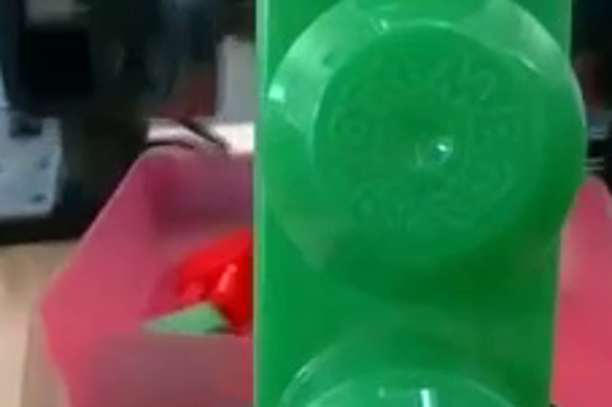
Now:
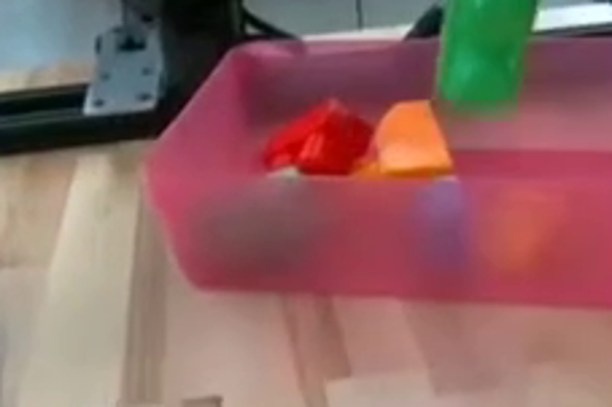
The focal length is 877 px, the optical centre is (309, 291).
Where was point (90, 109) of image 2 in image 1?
out of view
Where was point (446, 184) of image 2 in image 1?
hidden
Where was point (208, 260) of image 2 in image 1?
out of view
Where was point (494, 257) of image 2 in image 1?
out of view
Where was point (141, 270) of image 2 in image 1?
out of view
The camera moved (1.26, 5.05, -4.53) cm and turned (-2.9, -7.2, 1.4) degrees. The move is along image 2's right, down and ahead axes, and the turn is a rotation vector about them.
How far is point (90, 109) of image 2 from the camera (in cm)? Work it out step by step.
In image 1: out of view, so can't triangulate
Depth ≈ 59.5 cm
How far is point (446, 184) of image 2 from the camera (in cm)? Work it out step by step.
In image 1: hidden, so can't triangulate
Depth ≈ 37.2 cm
